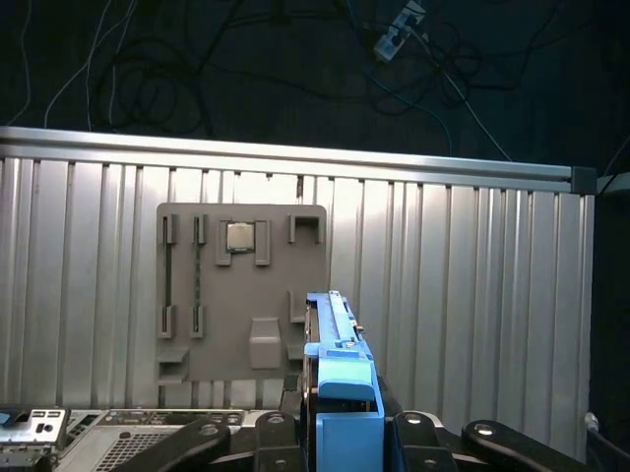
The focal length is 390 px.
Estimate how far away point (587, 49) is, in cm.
144.7
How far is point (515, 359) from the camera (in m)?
0.53
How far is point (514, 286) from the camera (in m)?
0.53
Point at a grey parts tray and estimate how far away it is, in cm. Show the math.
Pixel: (239, 265)
Endpoints: (242, 205), (242, 379)
Span in pixels = 379 - 205 = 174 px
Real span: about 21.6 cm
Depth = focal length * real span / span in pixels = 390 * 21.6 / 174 = 48.4 cm
